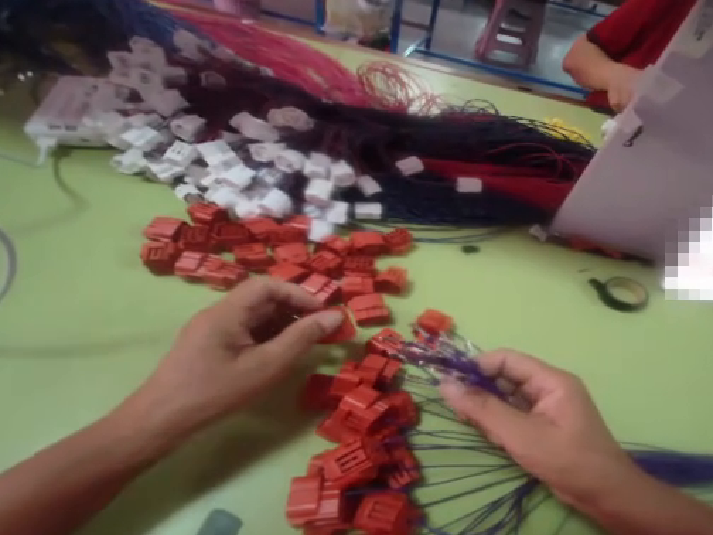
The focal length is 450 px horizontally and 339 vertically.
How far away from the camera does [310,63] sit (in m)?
0.77

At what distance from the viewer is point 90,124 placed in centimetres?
52.3

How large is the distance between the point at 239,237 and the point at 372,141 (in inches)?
8.01

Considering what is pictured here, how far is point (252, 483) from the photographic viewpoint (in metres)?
0.31

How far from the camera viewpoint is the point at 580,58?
2.583ft

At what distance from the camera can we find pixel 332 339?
31.6cm

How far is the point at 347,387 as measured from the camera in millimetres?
307

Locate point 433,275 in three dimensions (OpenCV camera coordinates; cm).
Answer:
(7.8, 1.1, 44.3)

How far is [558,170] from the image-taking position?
0.47 m

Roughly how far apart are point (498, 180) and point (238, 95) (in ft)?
0.96

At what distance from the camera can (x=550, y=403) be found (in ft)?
0.76

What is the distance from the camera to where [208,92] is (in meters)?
0.51

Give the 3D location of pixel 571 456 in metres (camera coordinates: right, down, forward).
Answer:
(0.106, 0.126, 0.204)

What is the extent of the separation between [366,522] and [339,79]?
74.8cm

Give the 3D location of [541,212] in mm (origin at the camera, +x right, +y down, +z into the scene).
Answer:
(215, -86, 491)
